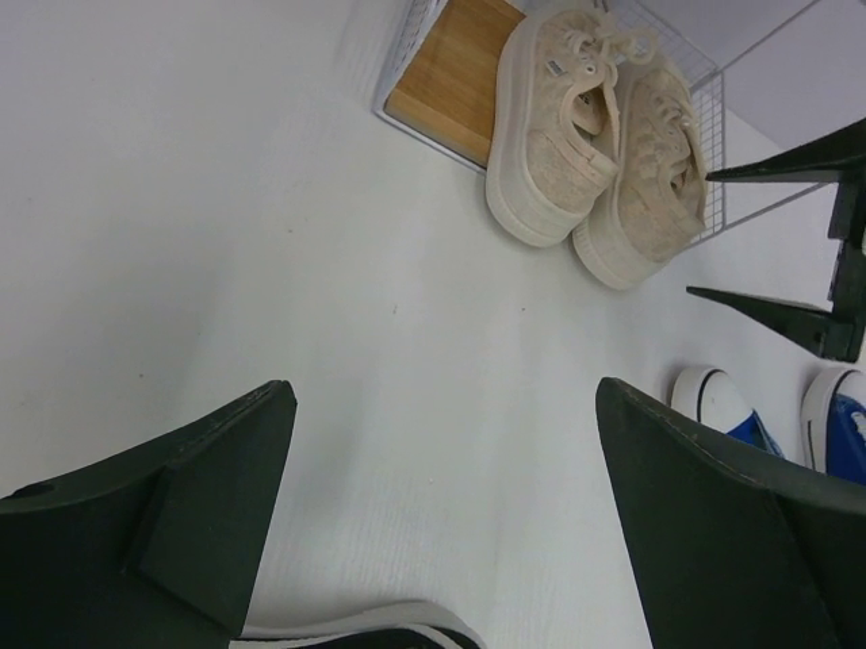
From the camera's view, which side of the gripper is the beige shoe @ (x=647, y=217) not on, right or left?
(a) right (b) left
(b)
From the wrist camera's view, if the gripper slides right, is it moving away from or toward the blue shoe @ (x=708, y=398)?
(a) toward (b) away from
(a)
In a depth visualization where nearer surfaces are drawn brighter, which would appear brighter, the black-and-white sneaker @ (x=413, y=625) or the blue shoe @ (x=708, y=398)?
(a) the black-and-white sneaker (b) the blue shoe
(a)
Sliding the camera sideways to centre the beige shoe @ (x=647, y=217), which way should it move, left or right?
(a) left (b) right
(b)
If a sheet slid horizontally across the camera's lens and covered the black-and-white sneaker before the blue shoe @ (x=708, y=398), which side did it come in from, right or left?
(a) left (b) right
(a)
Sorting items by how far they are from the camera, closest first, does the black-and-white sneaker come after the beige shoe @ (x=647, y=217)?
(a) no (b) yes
(a)
